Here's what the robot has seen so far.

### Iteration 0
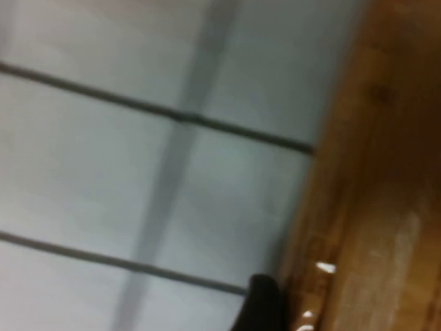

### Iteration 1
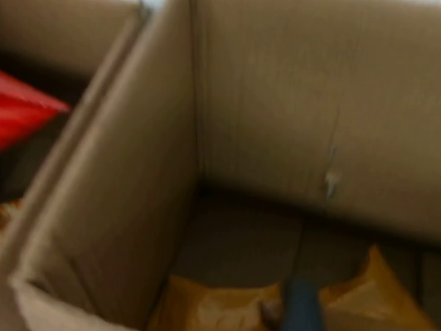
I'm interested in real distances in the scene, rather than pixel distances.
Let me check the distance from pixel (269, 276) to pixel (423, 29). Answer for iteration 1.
21.2 centimeters
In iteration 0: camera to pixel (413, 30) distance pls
11.2 centimeters
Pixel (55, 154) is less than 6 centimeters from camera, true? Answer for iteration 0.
No
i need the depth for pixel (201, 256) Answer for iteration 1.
38.8 centimeters
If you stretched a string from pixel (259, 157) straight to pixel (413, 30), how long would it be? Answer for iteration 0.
4.5 centimeters
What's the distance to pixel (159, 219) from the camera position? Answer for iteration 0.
12.8 centimeters
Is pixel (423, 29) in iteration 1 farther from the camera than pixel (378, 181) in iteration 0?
Yes
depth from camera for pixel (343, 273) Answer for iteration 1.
38.4 centimeters
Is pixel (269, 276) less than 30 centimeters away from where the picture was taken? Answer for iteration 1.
No
